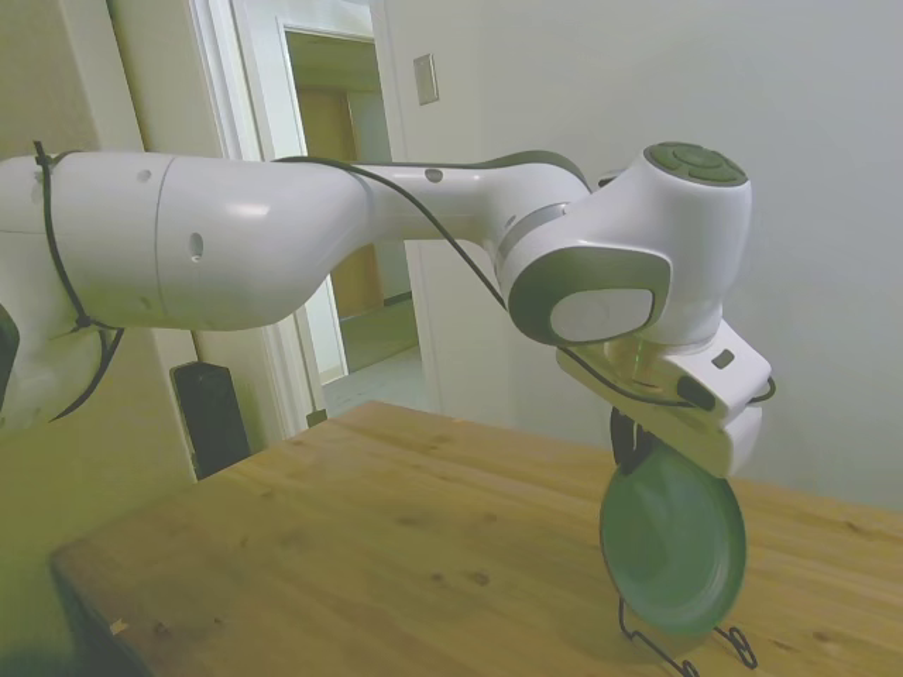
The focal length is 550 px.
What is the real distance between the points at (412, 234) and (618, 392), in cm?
24.0
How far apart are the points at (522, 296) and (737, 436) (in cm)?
20.5
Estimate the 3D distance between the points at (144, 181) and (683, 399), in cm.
40.2
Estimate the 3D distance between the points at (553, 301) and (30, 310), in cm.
30.3
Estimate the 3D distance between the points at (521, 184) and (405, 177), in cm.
8.8
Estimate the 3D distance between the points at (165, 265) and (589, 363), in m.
0.373
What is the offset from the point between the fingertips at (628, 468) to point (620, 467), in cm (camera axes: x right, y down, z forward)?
-1.1, -0.3, -0.7
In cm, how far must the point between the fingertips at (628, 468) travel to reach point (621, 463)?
2.0
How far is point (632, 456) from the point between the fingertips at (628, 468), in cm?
4.1
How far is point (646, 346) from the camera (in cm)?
42.4
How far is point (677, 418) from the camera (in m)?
0.469
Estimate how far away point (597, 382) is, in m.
0.534
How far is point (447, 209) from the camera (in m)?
0.443
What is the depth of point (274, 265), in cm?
32.3
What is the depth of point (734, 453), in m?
0.432
